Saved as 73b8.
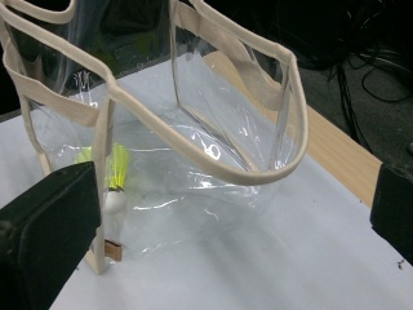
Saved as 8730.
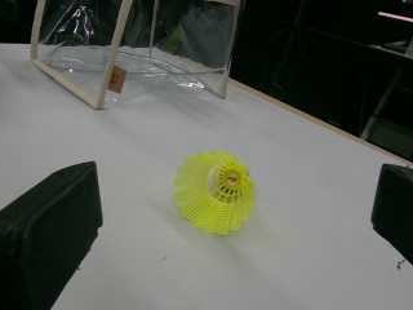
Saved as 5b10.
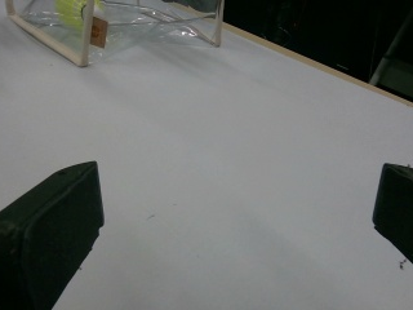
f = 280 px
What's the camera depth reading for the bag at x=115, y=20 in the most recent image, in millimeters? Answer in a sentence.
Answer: Its depth is about 469 millimeters.
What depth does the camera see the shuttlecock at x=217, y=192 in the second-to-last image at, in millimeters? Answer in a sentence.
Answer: The camera is 250 millimeters from the shuttlecock at x=217, y=192 in the second-to-last image.
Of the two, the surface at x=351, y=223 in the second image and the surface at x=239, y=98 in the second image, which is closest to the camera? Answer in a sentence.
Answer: I'd say the surface at x=351, y=223 in the second image.
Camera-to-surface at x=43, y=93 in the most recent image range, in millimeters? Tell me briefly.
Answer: Approximately 289 millimeters.
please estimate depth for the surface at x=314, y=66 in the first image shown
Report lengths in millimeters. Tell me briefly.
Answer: Looks like 1557 millimeters.
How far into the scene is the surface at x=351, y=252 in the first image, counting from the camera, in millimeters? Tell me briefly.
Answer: 313 millimeters.
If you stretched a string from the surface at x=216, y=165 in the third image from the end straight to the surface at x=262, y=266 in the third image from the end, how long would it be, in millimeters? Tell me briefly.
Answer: Best guess: 210 millimeters.
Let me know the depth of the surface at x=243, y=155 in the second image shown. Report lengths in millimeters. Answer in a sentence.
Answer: Its depth is about 334 millimeters.
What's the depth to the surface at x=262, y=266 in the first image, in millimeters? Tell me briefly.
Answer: Maybe 305 millimeters.
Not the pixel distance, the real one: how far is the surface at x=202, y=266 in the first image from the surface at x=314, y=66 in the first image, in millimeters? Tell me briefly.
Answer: Best guess: 1522 millimeters.
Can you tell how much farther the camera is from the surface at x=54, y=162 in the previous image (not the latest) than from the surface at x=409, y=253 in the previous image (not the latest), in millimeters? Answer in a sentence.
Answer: It's 180 millimeters farther away.
